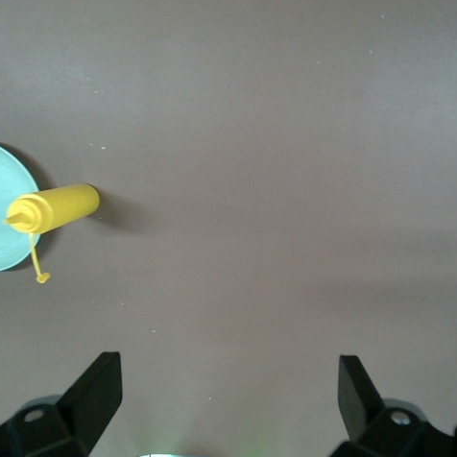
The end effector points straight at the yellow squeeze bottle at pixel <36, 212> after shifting 23.1 cm to the left and 4.8 cm up.
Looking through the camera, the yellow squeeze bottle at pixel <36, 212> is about 40.7 cm away.
